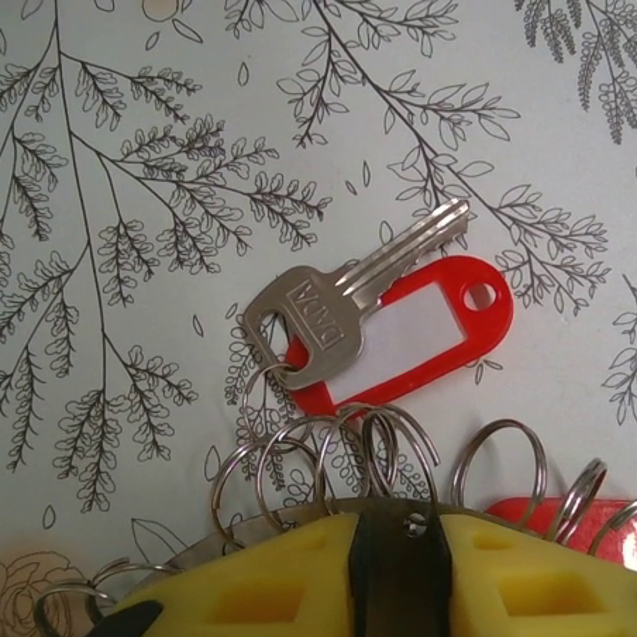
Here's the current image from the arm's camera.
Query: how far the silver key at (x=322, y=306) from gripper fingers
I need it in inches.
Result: 2.0 inches in a straight line.
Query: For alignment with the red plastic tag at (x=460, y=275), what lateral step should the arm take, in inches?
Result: Probably 0.5 inches right.
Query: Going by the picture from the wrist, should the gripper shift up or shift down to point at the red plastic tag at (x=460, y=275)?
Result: Needs to go up.
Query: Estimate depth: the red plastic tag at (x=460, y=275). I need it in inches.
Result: 4.5 inches, roughly.
